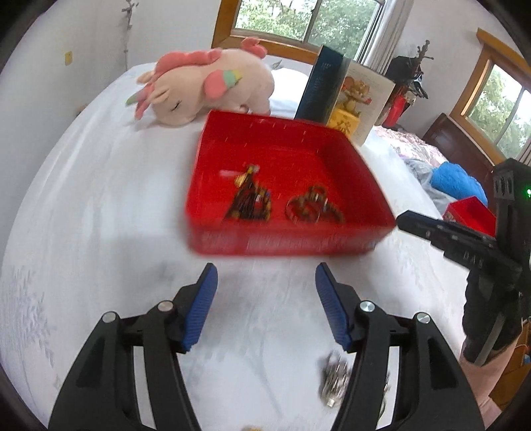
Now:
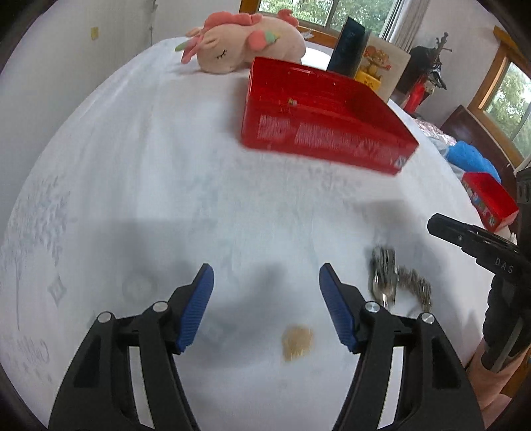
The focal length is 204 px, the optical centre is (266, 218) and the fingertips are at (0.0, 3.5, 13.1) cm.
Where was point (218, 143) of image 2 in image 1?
[166, 246]
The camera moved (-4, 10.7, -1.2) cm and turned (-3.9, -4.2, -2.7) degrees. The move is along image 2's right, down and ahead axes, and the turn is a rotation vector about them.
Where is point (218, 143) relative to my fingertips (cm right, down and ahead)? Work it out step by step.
Same point in image 1: (166, 246)
Lens distortion: too large to triangulate
Estimated depth ≈ 23.2 cm
Right of the camera ≈ -5.8 cm
Down from the camera ≈ -9.0 cm
From the fingertips = (right, down, depth) - fingertips = (-5.8, -9.0, 23.2) - (0.0, 3.5, 13.1) = (-5.8, -12.5, 10.1) cm
Between the fingers? no
